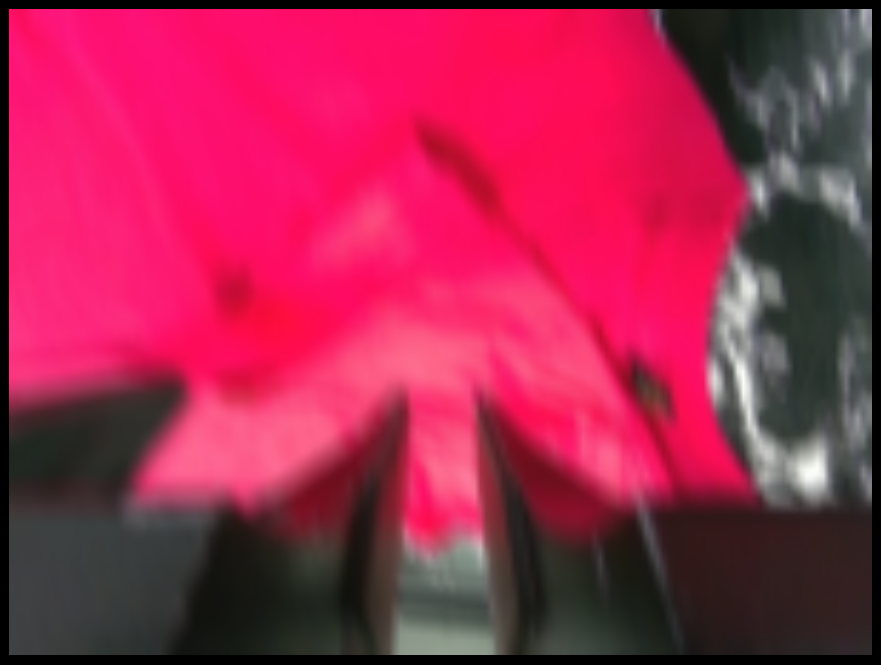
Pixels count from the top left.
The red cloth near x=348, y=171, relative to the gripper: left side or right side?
left

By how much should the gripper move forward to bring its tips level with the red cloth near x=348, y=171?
84 mm

